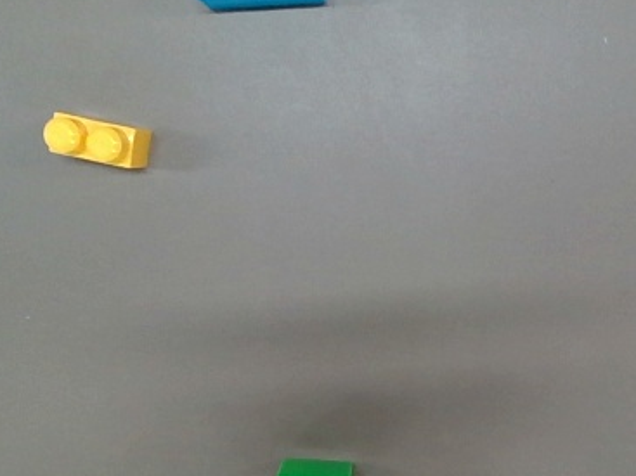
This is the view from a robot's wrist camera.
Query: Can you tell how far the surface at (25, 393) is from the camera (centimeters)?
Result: 61.5 centimetres
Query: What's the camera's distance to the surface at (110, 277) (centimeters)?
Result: 59.5 centimetres
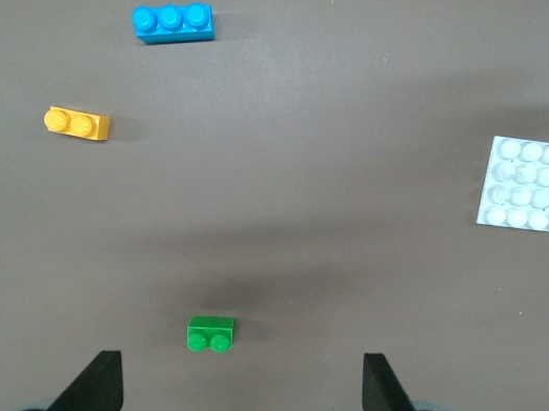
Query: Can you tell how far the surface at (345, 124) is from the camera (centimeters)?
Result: 56.4 centimetres
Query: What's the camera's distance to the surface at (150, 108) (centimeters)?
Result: 54.9 centimetres
